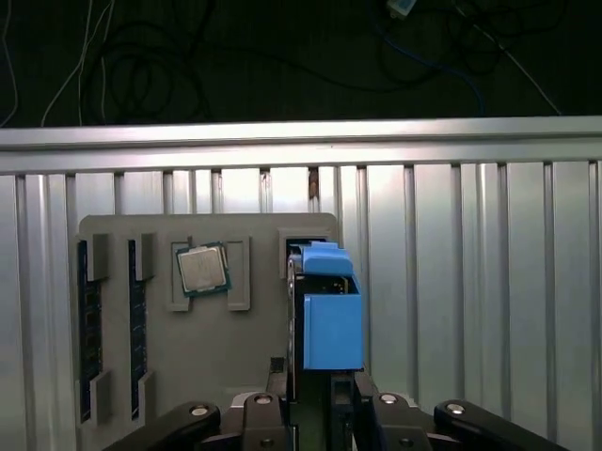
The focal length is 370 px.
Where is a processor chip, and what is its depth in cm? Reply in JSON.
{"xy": [201, 263], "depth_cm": 28.2}
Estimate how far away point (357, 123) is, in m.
0.305
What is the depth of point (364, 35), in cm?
113.2
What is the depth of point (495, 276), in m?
0.310
